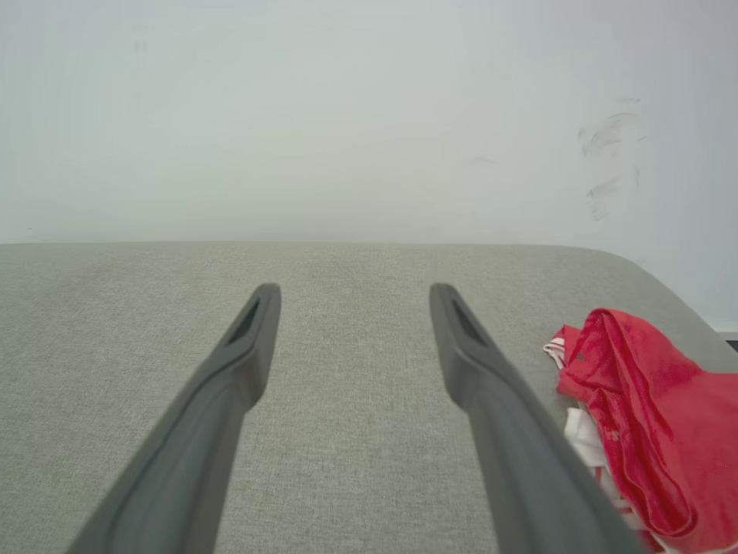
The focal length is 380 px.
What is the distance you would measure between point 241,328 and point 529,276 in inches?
16.43

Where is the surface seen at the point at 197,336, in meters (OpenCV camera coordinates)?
(-0.160, 0.055, 0.343)

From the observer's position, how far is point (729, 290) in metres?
0.731

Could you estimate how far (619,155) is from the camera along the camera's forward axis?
61.0 centimetres

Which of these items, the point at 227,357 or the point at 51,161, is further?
the point at 51,161

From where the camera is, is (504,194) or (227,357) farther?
(504,194)

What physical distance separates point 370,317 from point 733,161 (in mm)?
672

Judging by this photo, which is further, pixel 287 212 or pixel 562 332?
pixel 287 212

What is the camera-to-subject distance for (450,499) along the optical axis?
0.234 meters

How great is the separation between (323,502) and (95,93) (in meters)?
0.723

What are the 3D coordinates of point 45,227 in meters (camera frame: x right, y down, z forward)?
(-0.684, -0.105, 0.743)

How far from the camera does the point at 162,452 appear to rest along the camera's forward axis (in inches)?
2.36

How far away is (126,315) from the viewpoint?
369 millimetres

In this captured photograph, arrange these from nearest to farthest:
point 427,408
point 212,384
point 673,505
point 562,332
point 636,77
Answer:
point 212,384, point 673,505, point 427,408, point 562,332, point 636,77

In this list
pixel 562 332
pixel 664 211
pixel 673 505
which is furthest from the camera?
pixel 664 211

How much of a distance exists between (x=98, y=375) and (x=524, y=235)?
665 millimetres

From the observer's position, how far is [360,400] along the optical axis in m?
0.287

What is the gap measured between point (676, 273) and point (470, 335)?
0.842 meters

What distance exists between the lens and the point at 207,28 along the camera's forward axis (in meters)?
0.541

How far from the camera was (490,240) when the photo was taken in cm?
70.5

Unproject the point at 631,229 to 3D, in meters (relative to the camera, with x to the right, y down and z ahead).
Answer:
(0.467, -0.085, 0.678)

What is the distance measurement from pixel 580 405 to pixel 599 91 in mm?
506

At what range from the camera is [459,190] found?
0.656m
